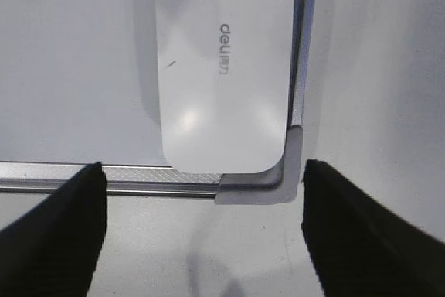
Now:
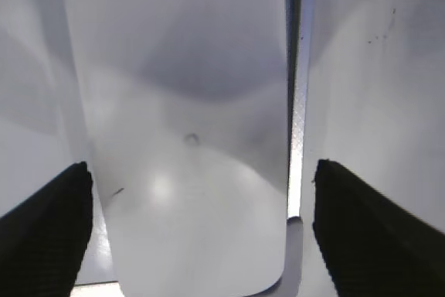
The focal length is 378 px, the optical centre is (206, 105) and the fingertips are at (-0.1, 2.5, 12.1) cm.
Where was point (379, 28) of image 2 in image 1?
out of view
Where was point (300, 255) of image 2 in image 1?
[299, 156]
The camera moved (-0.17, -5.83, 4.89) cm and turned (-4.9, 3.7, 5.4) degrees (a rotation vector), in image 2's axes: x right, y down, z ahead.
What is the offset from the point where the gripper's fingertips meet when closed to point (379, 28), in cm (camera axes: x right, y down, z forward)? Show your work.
In image 1: out of view, so can't triangulate
Depth by eye: about 15.4 cm
Right of the camera = (x - centre x) * depth / focal length = (379 - 206) * 15.4 / 378 = 7.0 cm
Down from the camera = (y - centre y) * depth / focal length = (28 - 105) * 15.4 / 378 = -3.1 cm
Offset = (right, down, depth) - fingertips = (7.0, -3.1, 15.4) - (-0.1, 2.5, 12.1) = (7.1, -5.6, 3.3) cm
Between the fingers? no
